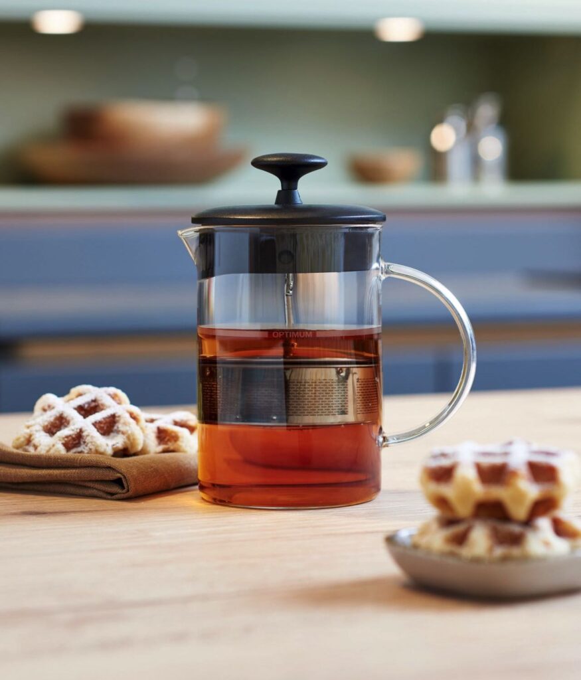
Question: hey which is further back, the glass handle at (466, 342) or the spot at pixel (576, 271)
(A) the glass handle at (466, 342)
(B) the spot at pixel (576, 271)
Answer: B

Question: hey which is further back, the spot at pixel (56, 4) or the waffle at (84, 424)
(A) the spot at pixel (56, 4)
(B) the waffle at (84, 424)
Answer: A

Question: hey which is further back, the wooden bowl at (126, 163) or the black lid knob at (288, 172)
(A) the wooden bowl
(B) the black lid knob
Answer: A

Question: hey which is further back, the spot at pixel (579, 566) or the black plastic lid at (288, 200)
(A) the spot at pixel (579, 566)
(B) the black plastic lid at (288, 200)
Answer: B

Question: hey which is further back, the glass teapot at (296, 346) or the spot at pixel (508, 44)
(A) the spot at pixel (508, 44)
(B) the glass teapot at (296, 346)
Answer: A

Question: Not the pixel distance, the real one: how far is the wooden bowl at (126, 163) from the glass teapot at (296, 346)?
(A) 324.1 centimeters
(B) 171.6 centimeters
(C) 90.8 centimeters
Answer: B

